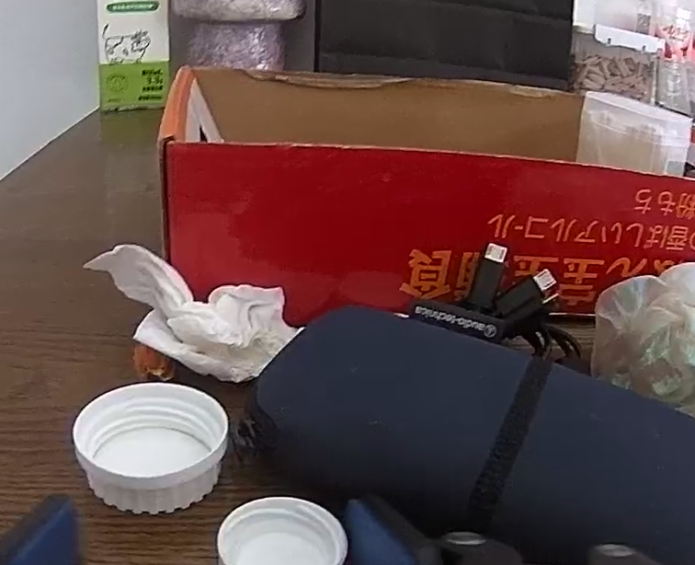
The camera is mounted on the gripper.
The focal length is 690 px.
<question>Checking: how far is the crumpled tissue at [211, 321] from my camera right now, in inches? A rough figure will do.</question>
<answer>approximately 8 inches</answer>
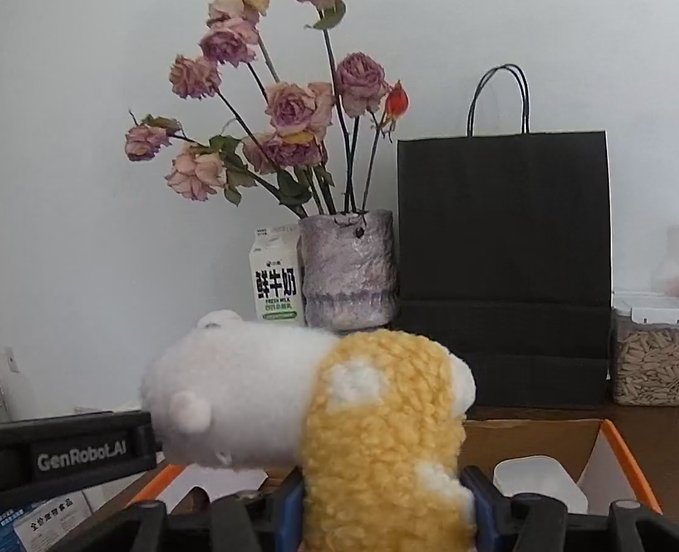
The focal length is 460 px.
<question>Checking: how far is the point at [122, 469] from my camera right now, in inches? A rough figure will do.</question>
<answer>approximately 5 inches</answer>
